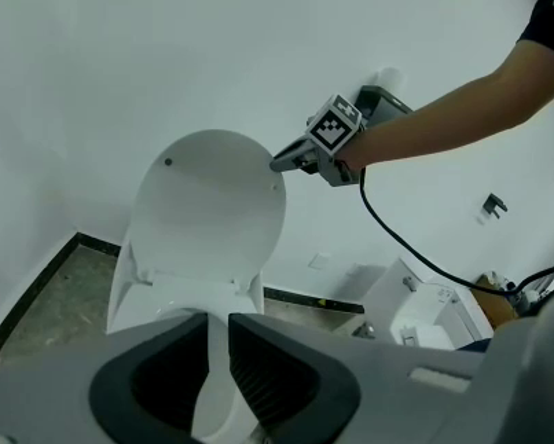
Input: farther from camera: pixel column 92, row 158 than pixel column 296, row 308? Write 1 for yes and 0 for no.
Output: 0
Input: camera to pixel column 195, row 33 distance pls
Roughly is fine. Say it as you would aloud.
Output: forty-eight centimetres
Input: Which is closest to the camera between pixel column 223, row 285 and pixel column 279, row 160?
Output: pixel column 279, row 160
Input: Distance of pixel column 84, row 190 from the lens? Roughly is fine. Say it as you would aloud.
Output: sixty-seven centimetres
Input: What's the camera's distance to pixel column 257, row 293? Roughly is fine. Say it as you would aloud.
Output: sixty-one centimetres
